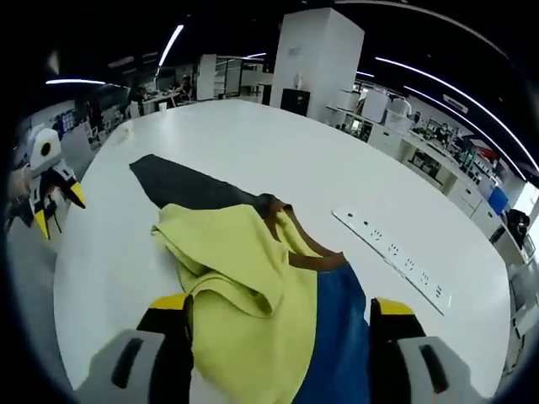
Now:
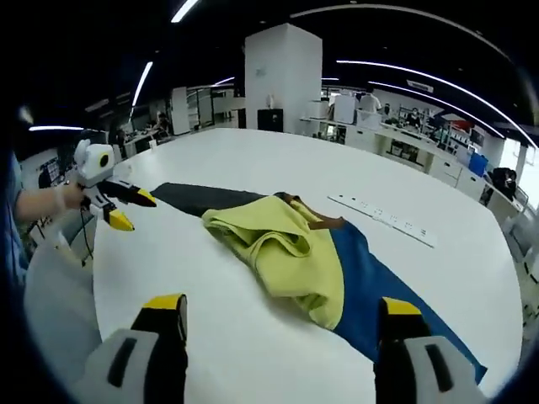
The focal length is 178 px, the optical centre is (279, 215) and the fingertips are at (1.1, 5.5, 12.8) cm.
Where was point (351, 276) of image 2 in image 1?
[326, 358]
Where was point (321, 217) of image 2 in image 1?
[313, 247]
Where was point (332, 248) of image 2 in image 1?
[312, 306]
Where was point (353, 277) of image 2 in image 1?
[326, 359]
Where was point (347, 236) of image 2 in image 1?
[339, 286]
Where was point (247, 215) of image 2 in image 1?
[199, 230]
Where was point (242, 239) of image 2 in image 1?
[186, 266]
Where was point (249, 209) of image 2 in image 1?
[206, 222]
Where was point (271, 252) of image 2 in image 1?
[214, 304]
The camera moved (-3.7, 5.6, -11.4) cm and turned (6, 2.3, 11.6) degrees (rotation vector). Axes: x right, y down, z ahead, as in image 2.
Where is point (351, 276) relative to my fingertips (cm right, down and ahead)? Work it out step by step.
Same point in image 1: (326, 358)
Lens distortion: too large to triangulate
Depth by eye ~ 23.5 cm
Right of the camera ~ 10.6 cm
Down from the camera ~ 8.9 cm
Offset = (right, down, depth) - fingertips = (10.6, 8.9, 23.5) - (1.1, 5.5, 12.8) = (9.5, 3.4, 10.7) cm
If I closed now, would that point be between the fingertips? no
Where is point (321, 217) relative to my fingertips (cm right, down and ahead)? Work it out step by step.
Same point in image 1: (313, 247)
Lens distortion: small
With the camera's turn undone = (313, 247) rotated by (-6, -2.3, -11.6) degrees = (314, 259)
Parallax in y = 259 - 217 = 42 px
Pixels from centre = 259 - 215 = 44 px
Depth = (focal length * move down - pixels from centre * move ahead) / parallax = (178 * 5.6 - 44 * (-11.4)) / 42 = (996.8 - (-501.6)) / 42 = 1498.4 / 42 = 35.7 cm
Right of the camera ~ 8.6 cm
Down from the camera ~ 0.4 cm
Offset = (right, down, depth) - fingertips = (8.6, 0.4, 35.7) - (1.1, 5.5, 12.8) = (7.5, -5.1, 22.9) cm
If I closed now, would that point be between the fingertips? no
